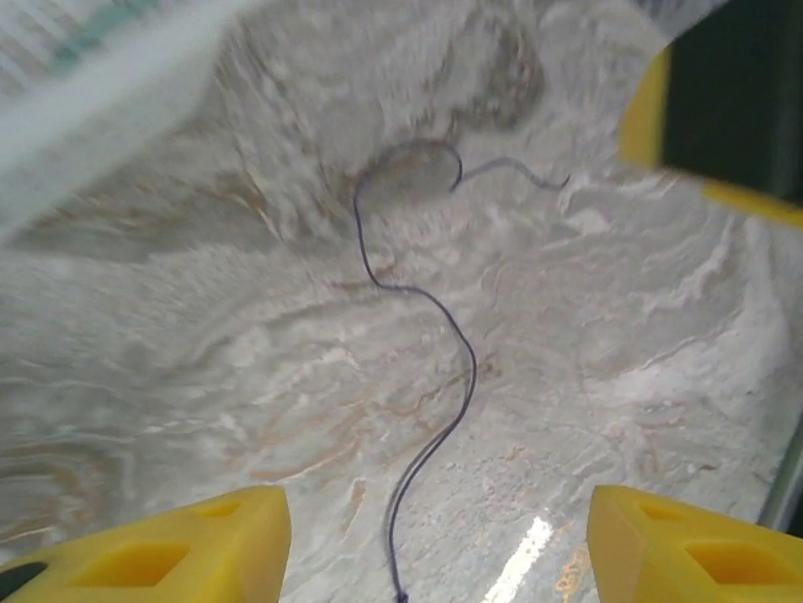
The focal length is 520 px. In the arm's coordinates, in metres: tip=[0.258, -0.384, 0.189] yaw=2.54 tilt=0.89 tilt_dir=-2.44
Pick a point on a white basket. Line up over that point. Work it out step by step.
White basket: at (98, 73)
Going straight down, the gripper lands at: (326, 530)
Gap right in the picture ~ -0.098 m
Gap up in the picture ~ 0.134 m
Picture right, in the arm's axes = (cos(yaw), sin(yaw)) = (cos(2.54), sin(2.54)) = (-0.824, 0.566)
Picture up, in the arm's axes = (-sin(yaw), cos(yaw)) = (-0.566, -0.824)
Move = gap right * picture right + gap up * picture up = -0.098 * (-0.824, 0.566) + 0.134 * (-0.566, -0.824) = (0.005, -0.166) m
New position = tip + move = (0.258, -0.384) + (0.005, -0.166) = (0.263, -0.550) m
Distance to move = sqrt(0.005**2 + (-0.166)**2) = 0.166 m
Lined up already (within 0.02 m)? 0.166 >= 0.02, so no
